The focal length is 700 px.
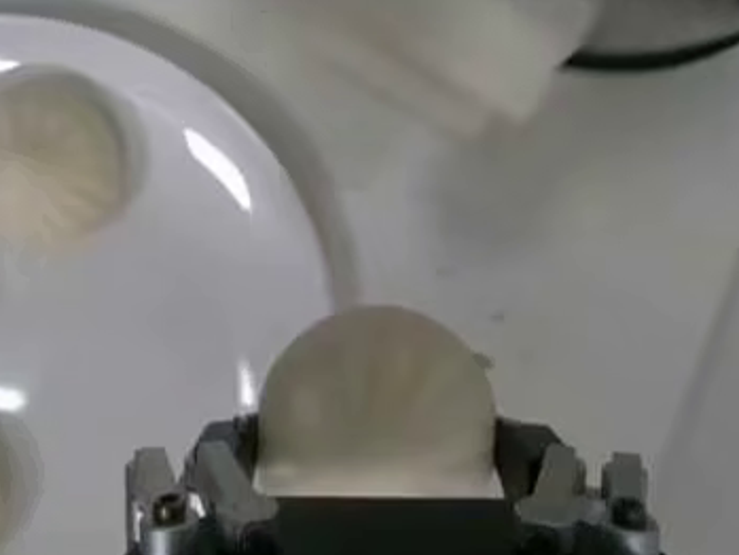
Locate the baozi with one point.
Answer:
(373, 405)

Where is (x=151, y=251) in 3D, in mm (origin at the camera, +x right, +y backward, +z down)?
(-123, -387, -15)

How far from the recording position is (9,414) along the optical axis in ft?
1.224

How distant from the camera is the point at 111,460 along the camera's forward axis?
39.1 centimetres

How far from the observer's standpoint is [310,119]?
41.4 cm

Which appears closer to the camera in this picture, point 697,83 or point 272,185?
point 272,185

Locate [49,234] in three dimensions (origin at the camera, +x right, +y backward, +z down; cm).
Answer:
(-17.5, -37.1, -2.4)

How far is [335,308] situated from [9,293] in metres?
0.185

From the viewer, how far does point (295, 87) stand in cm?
41.0

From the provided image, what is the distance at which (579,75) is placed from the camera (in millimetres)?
467

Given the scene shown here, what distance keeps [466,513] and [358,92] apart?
31.2 cm

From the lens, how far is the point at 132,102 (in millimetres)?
367

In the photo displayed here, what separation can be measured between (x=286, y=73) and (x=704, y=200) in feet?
1.013

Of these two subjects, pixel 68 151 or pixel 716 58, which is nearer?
pixel 68 151

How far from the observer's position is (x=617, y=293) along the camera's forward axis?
0.486 metres

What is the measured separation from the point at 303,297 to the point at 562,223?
0.186 m

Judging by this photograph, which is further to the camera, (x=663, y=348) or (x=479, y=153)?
(x=663, y=348)

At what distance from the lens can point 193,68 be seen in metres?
0.392
